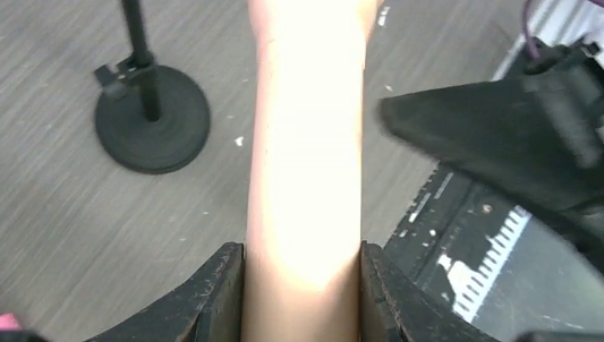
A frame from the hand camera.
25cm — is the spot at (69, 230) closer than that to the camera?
No.

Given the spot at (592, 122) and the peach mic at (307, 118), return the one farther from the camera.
The spot at (592, 122), it's more distant.

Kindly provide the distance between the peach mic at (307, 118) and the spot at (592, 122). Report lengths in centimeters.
10.7cm

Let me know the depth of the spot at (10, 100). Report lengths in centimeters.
It's 47.2cm away.

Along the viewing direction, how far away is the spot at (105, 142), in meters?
0.470m.

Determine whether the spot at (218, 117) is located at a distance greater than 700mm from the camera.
No.

